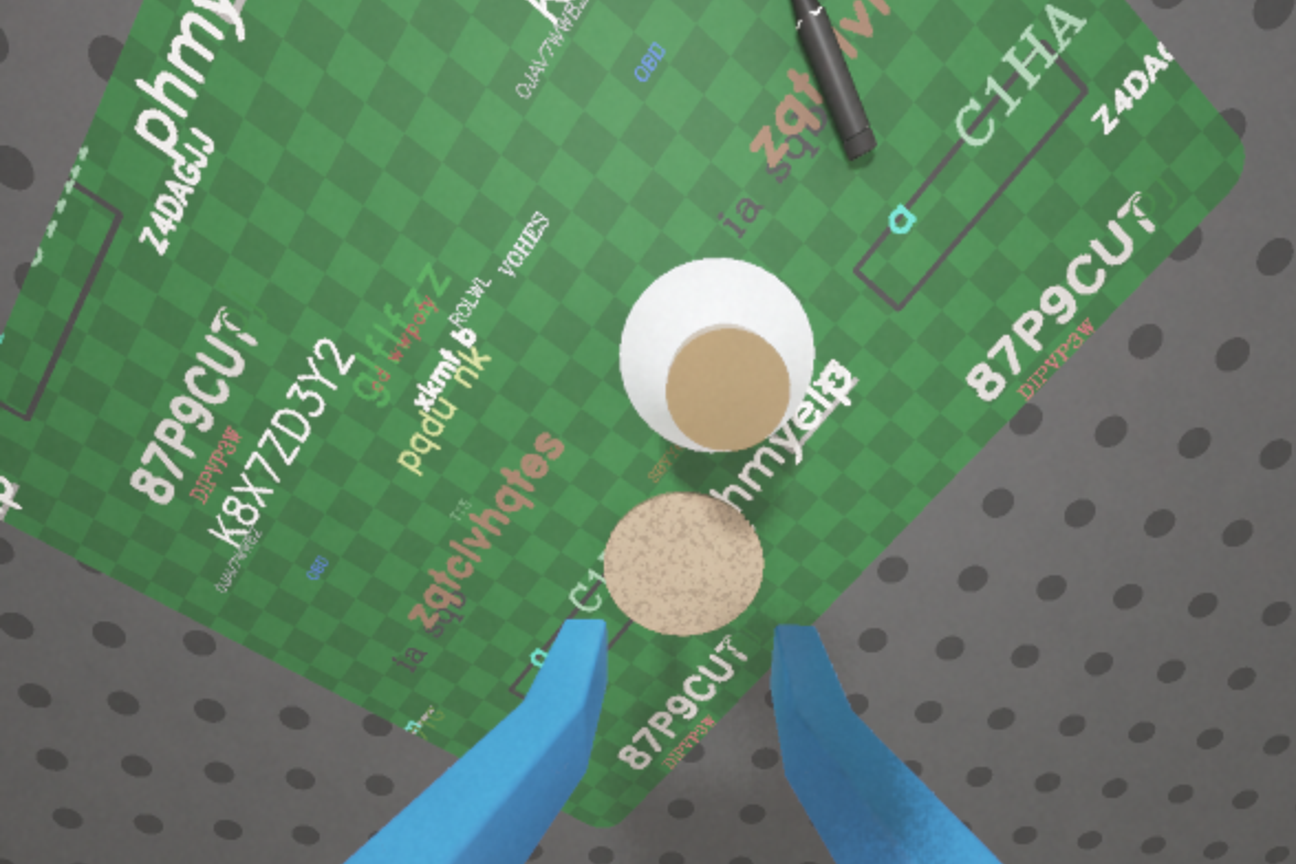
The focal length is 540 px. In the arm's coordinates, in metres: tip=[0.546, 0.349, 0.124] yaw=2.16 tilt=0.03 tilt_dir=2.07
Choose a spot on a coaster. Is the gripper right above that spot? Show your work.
Coaster: at (684, 563)
Spot straight below the gripper: (688, 435)
Offset right in the image ~ 0.000 m
Offset up in the image ~ -0.076 m
Image right, in the arm's axes = (cos(yaw), sin(yaw)) = (cos(2.16), sin(2.16)) = (-0.556, 0.831)
Image up, in the arm's axes = (-sin(yaw), cos(yaw)) = (-0.831, -0.556)
Move = offset right * image right + offset up * image up = 0.000 * (-0.556, 0.831) + (-0.076) * (-0.831, -0.556) = (0.063, 0.042) m
Target = tip + move = (0.546, 0.349) + (0.063, 0.042) = (0.609, 0.391) m
Length of the move = sqrt(0.063**2 + 0.042**2) = 0.076 m
Lined up (within 0.02 m)? 0.076 >= 0.02, so no
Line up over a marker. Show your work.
Marker: at (827, 62)
Spot straight below the gripper: (688, 435)
Offset right in the image ~ 0.056 m
Offset up in the image ~ 0.173 m
Image right, in the arm's axes = (cos(yaw), sin(yaw)) = (cos(2.16), sin(2.16)) = (-0.556, 0.831)
Image up, in the arm's axes = (-sin(yaw), cos(yaw)) = (-0.831, -0.556)
Move = offset right * image right + offset up * image up = 0.056 * (-0.556, 0.831) + 0.173 * (-0.831, -0.556) = (-0.175, -0.050) m
Target = tip + move = (0.546, 0.349) + (-0.175, -0.050) = (0.371, 0.299) m
Length of the move = sqrt((-0.175)**2 + (-0.050)**2) = 0.182 m
Lined up already (within 0.02 m)? 0.182 >= 0.02, so no
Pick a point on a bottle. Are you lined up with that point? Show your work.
Bottle: at (719, 364)
Spot straight below the gripper: (688, 435)
Offset right in the image ~ 0.005 m
Offset up in the image ~ 0.065 m
Image right, in the arm's axes = (cos(yaw), sin(yaw)) = (cos(2.16), sin(2.16)) = (-0.556, 0.831)
Image up, in the arm's axes = (-sin(yaw), cos(yaw)) = (-0.831, -0.556)
Move = offset right * image right + offset up * image up = 0.005 * (-0.556, 0.831) + 0.065 * (-0.831, -0.556) = (-0.057, -0.032) m
Target = tip + move = (0.546, 0.349) + (-0.057, -0.032) = (0.489, 0.317) m
Length of the move = sqrt((-0.057)**2 + (-0.032)**2) = 0.065 m
Lined up (within 0.02 m)? 0.065 >= 0.02, so no
